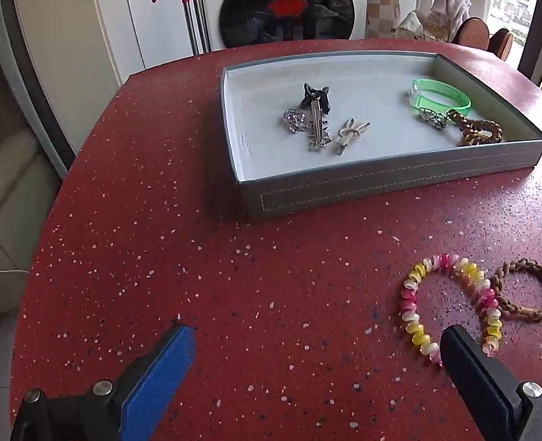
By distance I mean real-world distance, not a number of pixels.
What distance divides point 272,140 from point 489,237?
19.1 centimetres

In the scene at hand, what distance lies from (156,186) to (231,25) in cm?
93.4

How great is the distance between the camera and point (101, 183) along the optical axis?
0.258 meters

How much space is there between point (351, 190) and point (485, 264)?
0.104 metres

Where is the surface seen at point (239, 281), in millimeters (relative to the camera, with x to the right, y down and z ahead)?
(-19, 36, 169)

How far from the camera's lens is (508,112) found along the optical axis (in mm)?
223

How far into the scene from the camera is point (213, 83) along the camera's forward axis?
359 mm

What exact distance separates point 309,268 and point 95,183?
233 mm

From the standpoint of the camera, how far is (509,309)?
0.122 metres

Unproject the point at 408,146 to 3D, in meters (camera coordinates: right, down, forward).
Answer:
(0.115, -0.065, 0.225)

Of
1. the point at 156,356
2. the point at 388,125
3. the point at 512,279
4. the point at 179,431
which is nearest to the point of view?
the point at 156,356

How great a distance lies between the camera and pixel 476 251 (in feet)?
0.518

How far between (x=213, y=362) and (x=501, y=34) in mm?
1053

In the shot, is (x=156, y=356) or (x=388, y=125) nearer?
(x=156, y=356)

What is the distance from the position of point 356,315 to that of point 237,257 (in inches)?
3.14

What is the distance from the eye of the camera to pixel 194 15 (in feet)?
2.229

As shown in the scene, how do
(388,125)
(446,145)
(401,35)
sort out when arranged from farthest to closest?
(401,35), (388,125), (446,145)

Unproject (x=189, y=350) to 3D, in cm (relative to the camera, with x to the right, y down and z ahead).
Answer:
(-3.4, 5.1, 10.7)

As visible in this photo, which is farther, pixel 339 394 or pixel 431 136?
pixel 431 136

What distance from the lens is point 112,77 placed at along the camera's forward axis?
68.9cm

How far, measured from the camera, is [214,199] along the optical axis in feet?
0.707

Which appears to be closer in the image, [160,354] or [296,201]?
[160,354]

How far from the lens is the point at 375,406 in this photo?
0.372ft
